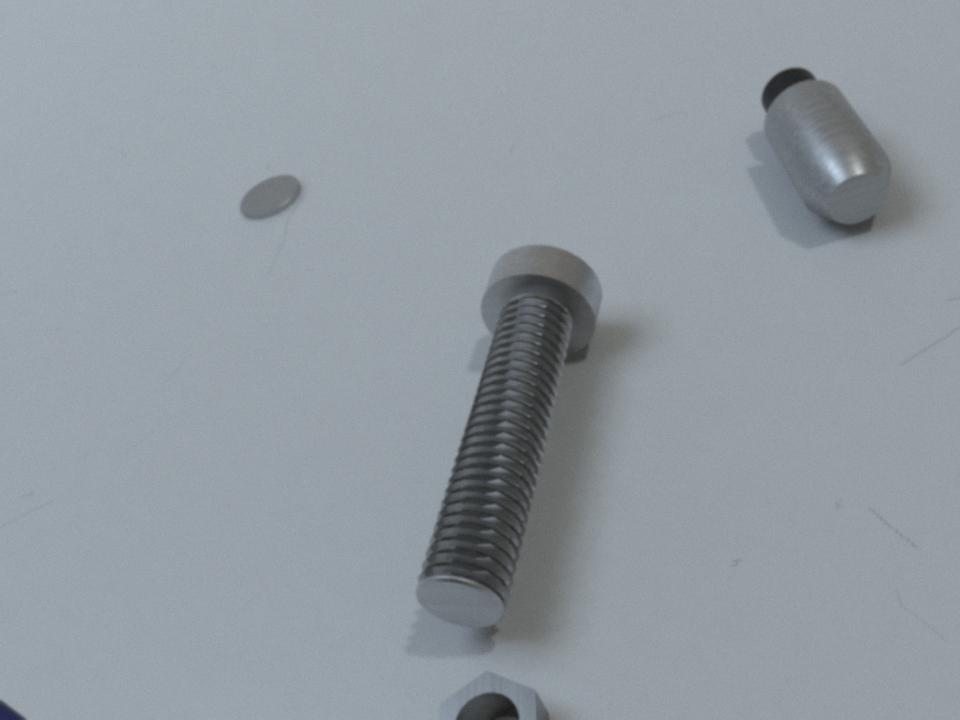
### How much more distant from the viewpoint is the coin located at [270, 197] than point [867, 212]? No need to be exact.
Roughly 9 centimeters.

### Find the depth of the plug located at [825, 147]. No need to be exact.
21 centimeters from the camera.

### How far away does the bolt located at [506, 430] sit from the point where this was shot? No need to be exact.
It's 19 centimeters away.

### Find the depth of point [501, 322]. No need to be exact.
I'd say 21 centimeters.

### Estimate depth: point [546, 146]. No need to be exact.
About 28 centimeters from the camera.

